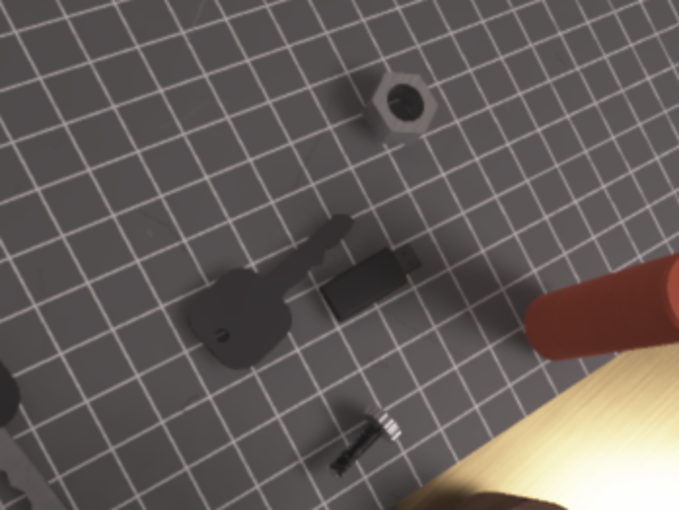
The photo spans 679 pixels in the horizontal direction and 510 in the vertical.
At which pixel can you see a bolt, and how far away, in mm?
(366, 440), 197 mm

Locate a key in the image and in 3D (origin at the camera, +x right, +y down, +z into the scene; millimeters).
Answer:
(259, 300), at (-22, 13, 203)

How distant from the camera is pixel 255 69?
0.729 ft

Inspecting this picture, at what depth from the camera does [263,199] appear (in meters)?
0.213

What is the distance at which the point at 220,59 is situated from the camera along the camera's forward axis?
22.0cm

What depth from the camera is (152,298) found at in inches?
7.79

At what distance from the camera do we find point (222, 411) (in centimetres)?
19.6

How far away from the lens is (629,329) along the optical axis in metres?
0.182

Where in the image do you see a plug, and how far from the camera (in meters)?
(368, 281), 0.212 meters

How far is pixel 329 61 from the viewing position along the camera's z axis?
0.230 metres
